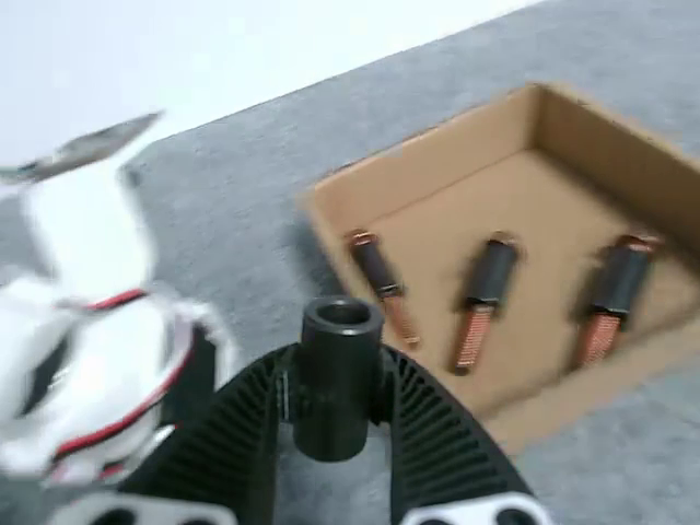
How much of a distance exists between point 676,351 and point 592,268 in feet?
0.19

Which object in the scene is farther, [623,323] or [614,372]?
[623,323]

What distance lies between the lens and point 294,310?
252mm

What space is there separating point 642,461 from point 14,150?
0.46 metres

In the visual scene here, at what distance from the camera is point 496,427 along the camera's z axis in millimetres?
157

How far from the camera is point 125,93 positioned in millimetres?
387

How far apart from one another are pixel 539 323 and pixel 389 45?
293 mm

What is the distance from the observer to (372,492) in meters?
0.18

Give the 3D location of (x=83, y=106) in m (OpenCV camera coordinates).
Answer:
(-0.218, -0.122, 0.386)

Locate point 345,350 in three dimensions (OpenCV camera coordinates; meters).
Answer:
(-0.004, 0.020, 0.110)

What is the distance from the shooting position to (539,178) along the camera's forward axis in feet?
0.88

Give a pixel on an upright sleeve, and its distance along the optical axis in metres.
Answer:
(341, 329), 0.110 metres

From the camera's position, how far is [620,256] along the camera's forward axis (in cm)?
20.5

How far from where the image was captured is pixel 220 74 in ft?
1.29

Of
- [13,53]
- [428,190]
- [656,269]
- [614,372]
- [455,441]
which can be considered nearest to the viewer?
[455,441]

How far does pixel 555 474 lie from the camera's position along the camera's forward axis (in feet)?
0.56

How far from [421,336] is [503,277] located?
0.04 meters

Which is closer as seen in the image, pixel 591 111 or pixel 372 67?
pixel 591 111
